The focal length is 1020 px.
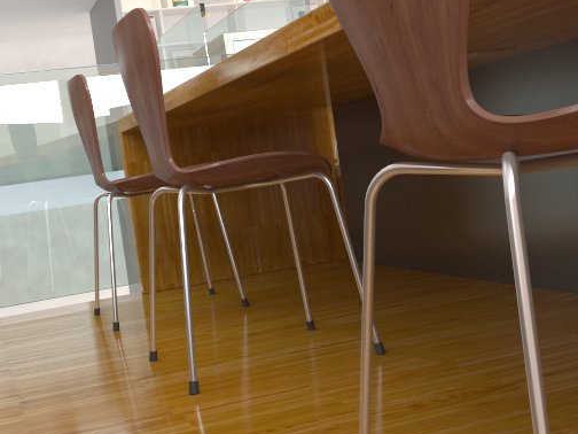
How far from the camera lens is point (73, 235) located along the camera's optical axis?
350 cm

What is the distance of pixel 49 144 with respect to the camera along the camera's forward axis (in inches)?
136

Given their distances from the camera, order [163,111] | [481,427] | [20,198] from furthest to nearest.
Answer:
[20,198]
[163,111]
[481,427]

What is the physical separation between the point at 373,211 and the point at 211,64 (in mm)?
2683

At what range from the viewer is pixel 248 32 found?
4.56 metres

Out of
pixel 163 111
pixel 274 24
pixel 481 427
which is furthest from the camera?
pixel 274 24

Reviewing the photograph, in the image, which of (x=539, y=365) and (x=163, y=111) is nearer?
(x=539, y=365)

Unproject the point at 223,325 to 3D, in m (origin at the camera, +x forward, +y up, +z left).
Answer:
(2.56, -0.27, 0.16)

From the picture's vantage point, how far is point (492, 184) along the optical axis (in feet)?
8.42

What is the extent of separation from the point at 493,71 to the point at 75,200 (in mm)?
1628

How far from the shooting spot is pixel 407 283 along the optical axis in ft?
9.36

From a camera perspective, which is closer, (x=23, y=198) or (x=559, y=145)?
(x=559, y=145)

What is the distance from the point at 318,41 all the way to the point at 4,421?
0.87 meters

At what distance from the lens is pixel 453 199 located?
2.79m

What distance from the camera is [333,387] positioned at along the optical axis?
1.70 meters

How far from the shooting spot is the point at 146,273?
3.53 m

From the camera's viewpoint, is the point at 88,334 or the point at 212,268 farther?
the point at 212,268

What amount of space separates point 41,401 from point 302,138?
1.93m

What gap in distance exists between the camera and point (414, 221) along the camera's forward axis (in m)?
3.06

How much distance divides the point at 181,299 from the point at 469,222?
3.28 ft

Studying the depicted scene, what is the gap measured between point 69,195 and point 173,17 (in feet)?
30.9

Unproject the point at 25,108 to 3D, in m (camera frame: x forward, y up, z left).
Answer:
(3.44, 0.36, 0.88)

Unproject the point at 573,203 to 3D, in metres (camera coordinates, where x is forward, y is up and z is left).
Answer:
(2.23, 0.03, -0.63)
